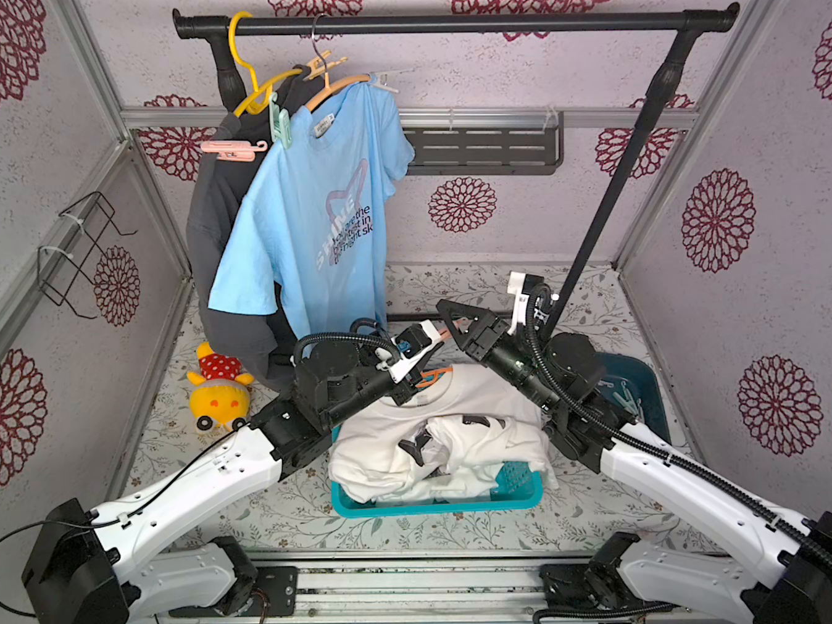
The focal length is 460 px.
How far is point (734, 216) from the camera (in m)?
0.90
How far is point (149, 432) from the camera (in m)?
0.94
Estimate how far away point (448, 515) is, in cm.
83.3
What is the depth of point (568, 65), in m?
0.88
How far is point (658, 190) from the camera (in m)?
1.07
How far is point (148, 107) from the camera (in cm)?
93.6
